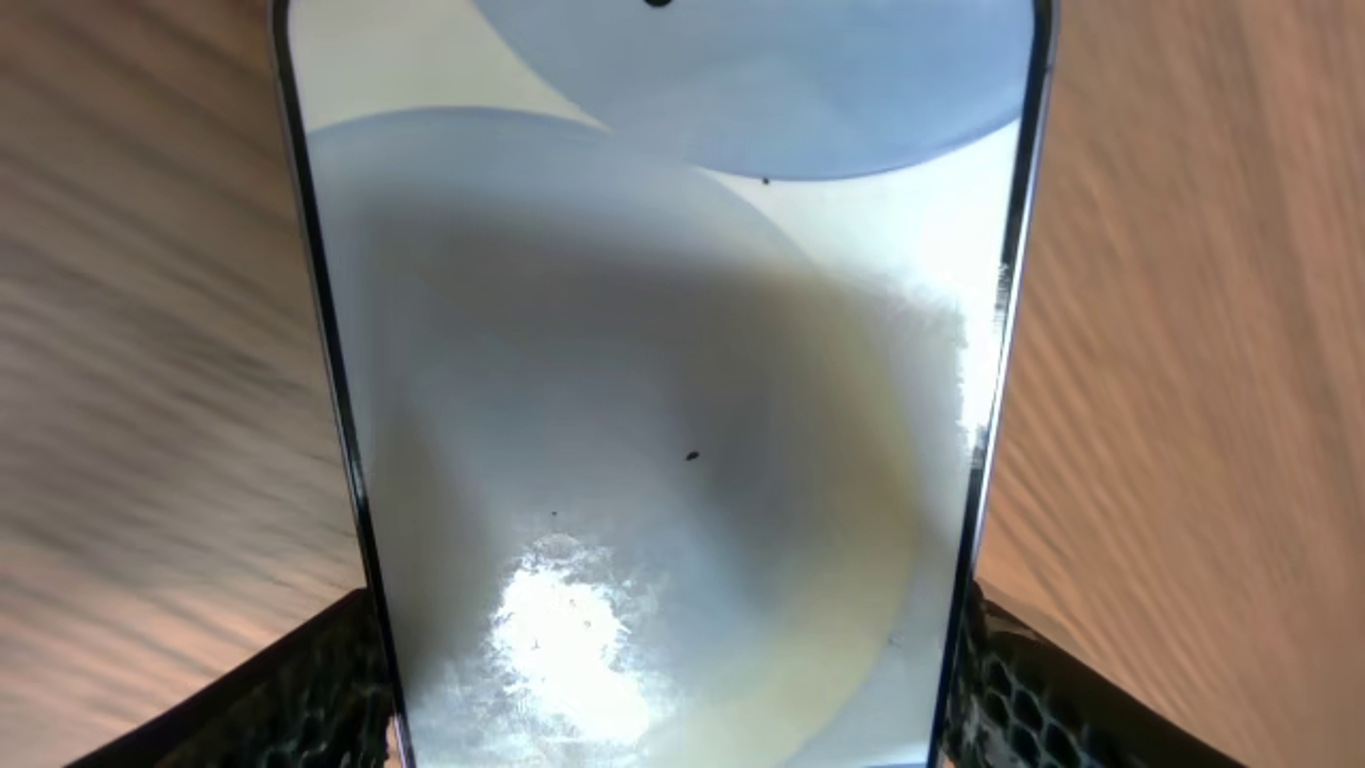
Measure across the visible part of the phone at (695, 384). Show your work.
Real span ≈ 7.5 cm
Opposite edges: (331, 384), (1001, 384)
Span in pixels = 1001 - 331 = 670 px
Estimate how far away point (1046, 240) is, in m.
0.137
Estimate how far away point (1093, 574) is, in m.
0.192
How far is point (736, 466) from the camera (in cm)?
8.0
